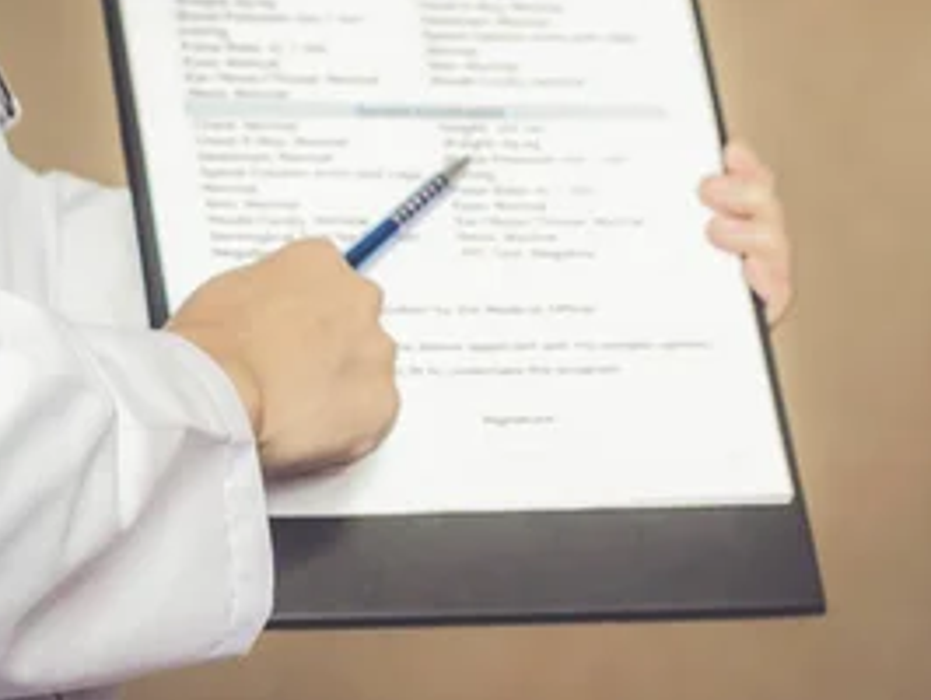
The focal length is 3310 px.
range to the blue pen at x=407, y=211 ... 1.26 m
